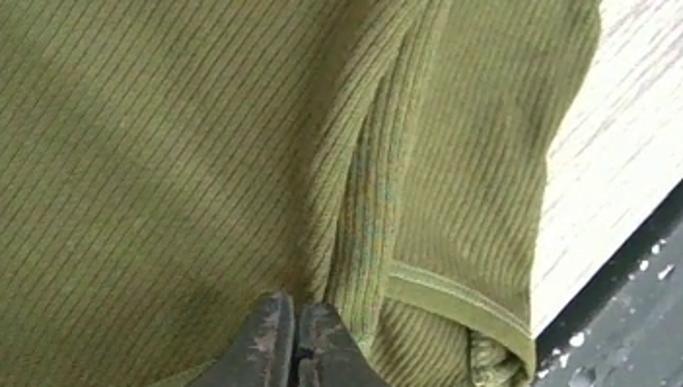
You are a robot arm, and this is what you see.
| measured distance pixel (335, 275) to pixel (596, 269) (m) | 0.10 |
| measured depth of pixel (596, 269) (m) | 0.23 |
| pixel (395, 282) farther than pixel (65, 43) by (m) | 0.04 |
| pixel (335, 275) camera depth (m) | 0.16 |
